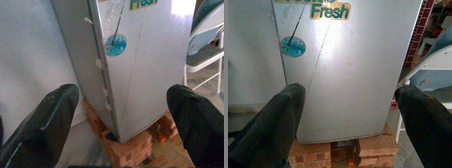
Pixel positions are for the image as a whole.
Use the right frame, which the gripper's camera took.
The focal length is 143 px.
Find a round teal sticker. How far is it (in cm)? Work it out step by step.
Position in the image: (293, 46)
Edge pixels: (281, 47), (305, 47)
Size in the image = 305 - 281 = 24 px
Real size ≈ 7.7 cm
Distance from the camera = focal length · real size / size in the image = 143 · 7.7 / 24 = 45.9 cm
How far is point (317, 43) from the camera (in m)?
0.467
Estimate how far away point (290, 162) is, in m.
0.724
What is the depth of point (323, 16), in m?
0.428
